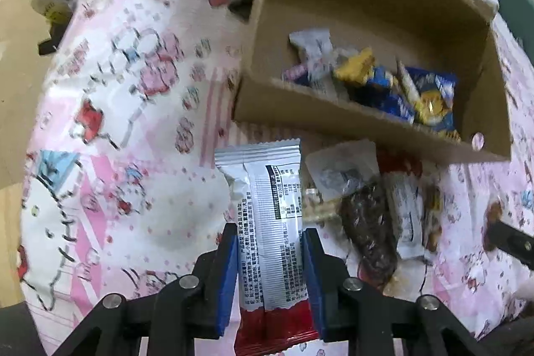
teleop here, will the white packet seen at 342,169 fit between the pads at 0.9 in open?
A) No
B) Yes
A
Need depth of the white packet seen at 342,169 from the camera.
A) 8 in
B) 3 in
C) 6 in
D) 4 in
A
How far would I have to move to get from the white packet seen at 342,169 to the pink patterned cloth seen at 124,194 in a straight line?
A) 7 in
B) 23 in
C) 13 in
A
